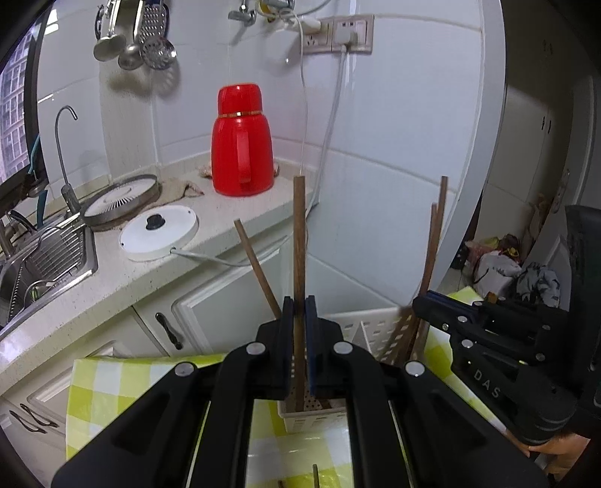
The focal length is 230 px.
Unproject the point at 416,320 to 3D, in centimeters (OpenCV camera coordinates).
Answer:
(10.9, 6.8, 18.9)

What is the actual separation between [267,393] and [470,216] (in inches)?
24.28

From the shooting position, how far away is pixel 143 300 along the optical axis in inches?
12.64

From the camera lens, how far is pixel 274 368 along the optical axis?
0.241 ft

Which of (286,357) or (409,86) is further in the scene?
(409,86)

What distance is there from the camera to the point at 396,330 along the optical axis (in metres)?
0.209

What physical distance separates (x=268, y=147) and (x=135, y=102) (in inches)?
17.53

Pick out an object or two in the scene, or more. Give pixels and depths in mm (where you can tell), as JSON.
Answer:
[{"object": "sink", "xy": [34, 263]}, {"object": "kitchen counter", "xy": [124, 278], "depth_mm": 266}, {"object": "red thermos", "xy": [240, 143], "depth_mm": 383}, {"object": "white lid", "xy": [158, 233], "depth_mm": 326}, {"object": "white perforated utensil basket", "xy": [372, 330], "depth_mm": 205}, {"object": "upright brown chopstick", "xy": [299, 240]}]

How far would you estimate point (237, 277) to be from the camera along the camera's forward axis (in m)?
0.486

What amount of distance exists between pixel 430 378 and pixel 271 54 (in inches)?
25.34

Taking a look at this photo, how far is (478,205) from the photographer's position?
539mm

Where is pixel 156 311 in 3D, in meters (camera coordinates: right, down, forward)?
(-0.258, 0.116, 0.350)

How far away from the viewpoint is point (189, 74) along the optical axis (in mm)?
465

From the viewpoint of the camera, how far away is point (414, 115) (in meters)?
0.311

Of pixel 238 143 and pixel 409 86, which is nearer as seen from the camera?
pixel 409 86

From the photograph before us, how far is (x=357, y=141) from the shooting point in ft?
1.346

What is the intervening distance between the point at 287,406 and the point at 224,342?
468 mm

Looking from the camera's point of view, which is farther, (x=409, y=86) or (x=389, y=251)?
(x=389, y=251)
